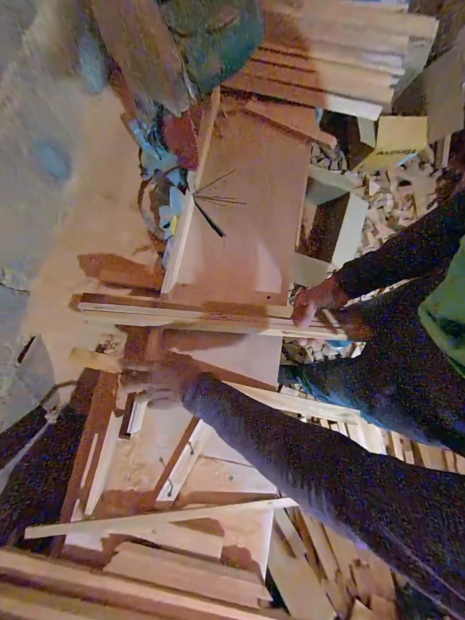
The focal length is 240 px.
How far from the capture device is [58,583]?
44.1 centimetres

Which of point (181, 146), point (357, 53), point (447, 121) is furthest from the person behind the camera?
point (447, 121)

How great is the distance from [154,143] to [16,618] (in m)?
0.96

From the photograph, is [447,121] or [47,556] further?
[447,121]

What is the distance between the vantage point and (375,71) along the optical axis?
27.92 inches

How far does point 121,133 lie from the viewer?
63.0 cm

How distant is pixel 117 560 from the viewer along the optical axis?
45.1 cm

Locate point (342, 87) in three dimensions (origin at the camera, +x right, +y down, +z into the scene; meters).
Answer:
(0.317, -0.642, 0.706)

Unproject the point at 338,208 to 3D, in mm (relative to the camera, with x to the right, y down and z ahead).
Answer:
(586, -560, 1350)

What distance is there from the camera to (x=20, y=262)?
598 mm

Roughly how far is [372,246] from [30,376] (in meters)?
1.72

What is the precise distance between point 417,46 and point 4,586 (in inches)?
62.18

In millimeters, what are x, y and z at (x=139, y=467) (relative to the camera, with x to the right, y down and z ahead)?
(-192, 324, 502)

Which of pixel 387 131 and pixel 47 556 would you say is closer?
pixel 47 556

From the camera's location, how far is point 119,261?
0.67 metres

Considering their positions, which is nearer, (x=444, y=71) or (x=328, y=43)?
(x=328, y=43)

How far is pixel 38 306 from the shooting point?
2.101 ft

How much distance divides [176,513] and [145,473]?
0.10 m

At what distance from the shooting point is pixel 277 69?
67.5 centimetres

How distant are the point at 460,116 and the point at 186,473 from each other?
205.2 cm

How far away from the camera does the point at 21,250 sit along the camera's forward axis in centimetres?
60.0

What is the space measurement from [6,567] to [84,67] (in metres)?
0.97

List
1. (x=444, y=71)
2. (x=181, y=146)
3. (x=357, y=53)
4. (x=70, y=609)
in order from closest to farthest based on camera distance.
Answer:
(x=70, y=609)
(x=181, y=146)
(x=357, y=53)
(x=444, y=71)
